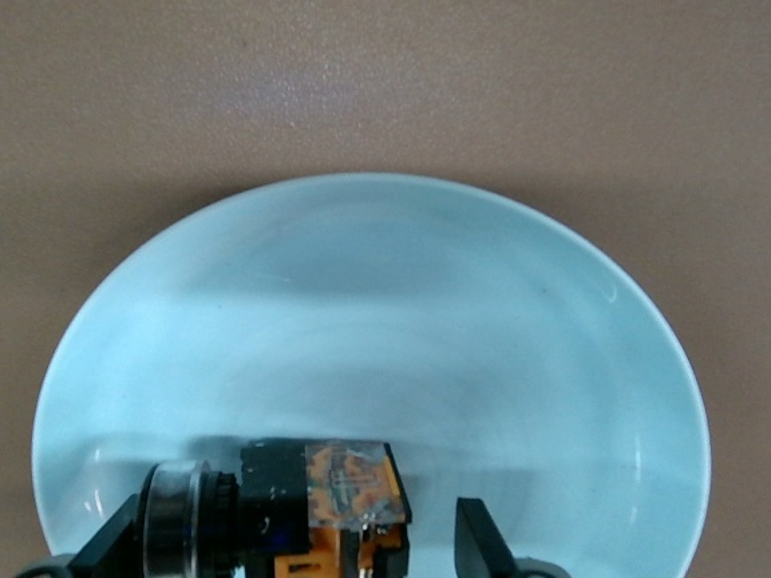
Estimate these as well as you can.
[request] The shiny blue plate at (x=423, y=323) is the target. How far do I shift sideways and vertically to align?
[reply] That's 0.032 m to the right and 0.062 m up.
[request] Could you tell me how far to the left or right the orange switch at (x=317, y=526) is from the fingers?
[reply] Best guess: 0.003 m to the right.
